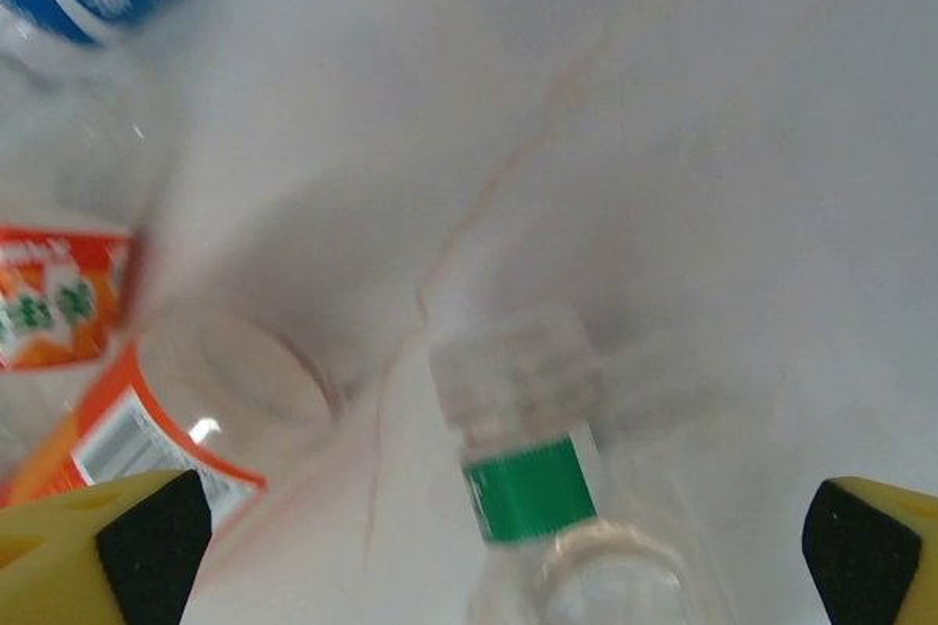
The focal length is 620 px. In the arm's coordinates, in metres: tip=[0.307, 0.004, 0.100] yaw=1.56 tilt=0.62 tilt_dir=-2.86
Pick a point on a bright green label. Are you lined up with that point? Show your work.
Bright green label: pixel (529, 494)
Going straight down, the gripper lands at: (542, 460)
Offset right in the picture ~ -0.003 m
Offset up in the picture ~ -0.007 m
Picture right, in the arm's axes = (cos(yaw), sin(yaw)) = (cos(1.56), sin(1.56)) = (0.011, 1.000)
Picture up, in the arm's axes = (-sin(yaw), cos(yaw)) = (-1.000, 0.011)
Move = offset right * picture right + offset up * picture up = -0.003 * (0.011, 1.000) + (-0.007) * (-1.000, 0.011) = (0.007, -0.003) m
Goal = tip + move = (0.307, 0.004) + (0.007, -0.003) = (0.314, 0.001) m
Distance to move = sqrt(0.007**2 + (-0.003)**2) = 0.008 m
Lined up (within 0.02 m)? 0.008 < 0.02, so yes
